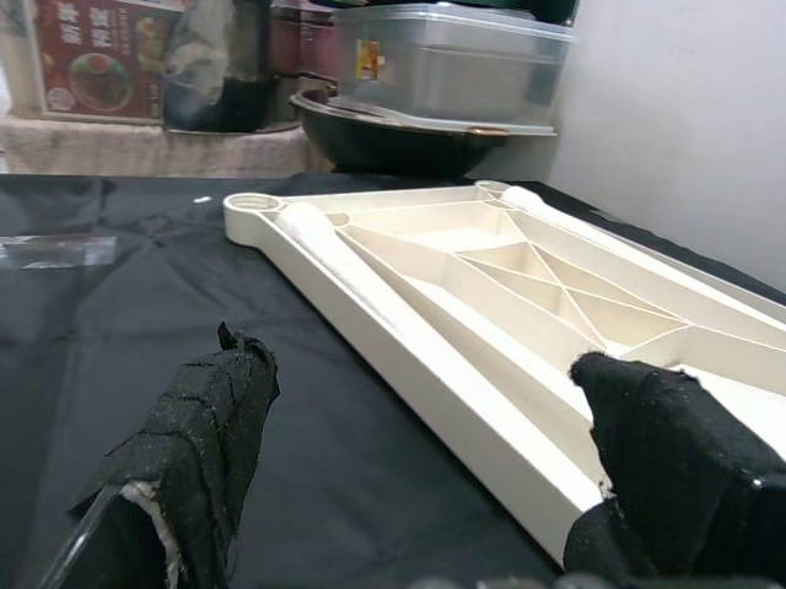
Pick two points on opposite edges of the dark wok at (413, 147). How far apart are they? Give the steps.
Actual size ≈ 26.0 cm
Edges: (301, 124), (479, 161)
Size in the image = √((479 − 301)² + (161 − 124)²) = 182 px
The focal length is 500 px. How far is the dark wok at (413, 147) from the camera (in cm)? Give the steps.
Depth = focal length × actual size ÷ size in the image = 500 × 26.0 ÷ 182 = 71.4 cm
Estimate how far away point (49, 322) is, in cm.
29.3
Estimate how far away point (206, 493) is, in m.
0.069
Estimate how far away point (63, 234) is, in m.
0.403
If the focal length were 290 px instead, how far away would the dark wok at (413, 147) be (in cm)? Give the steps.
Depth = focal length × actual size ÷ size in the image = 290 × 26.0 ÷ 182 = 41.4 cm
